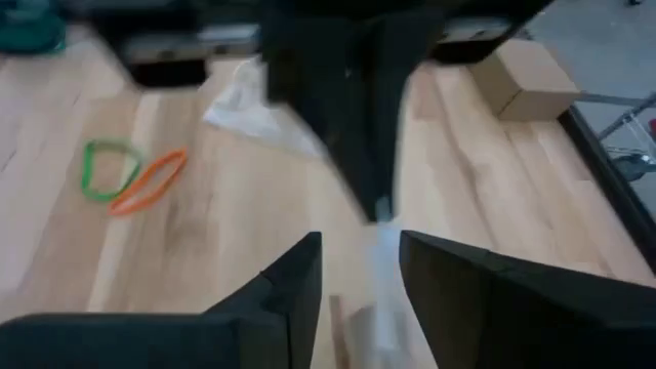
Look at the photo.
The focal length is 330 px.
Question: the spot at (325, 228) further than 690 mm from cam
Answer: no

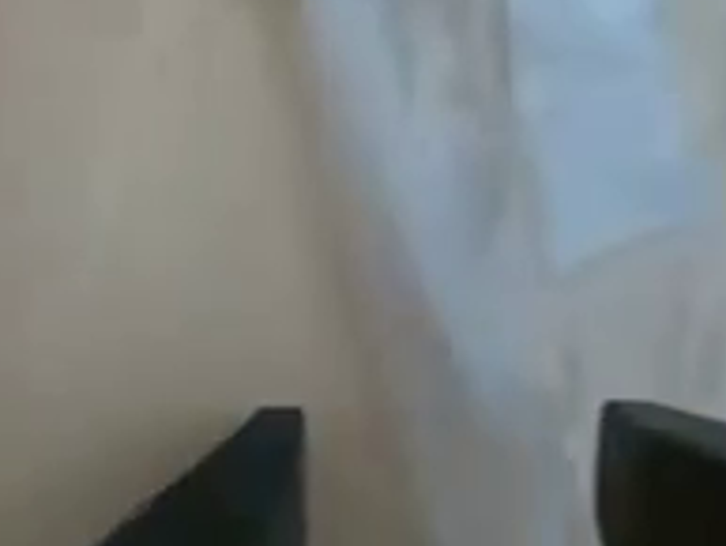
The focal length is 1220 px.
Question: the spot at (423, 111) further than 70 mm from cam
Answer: yes

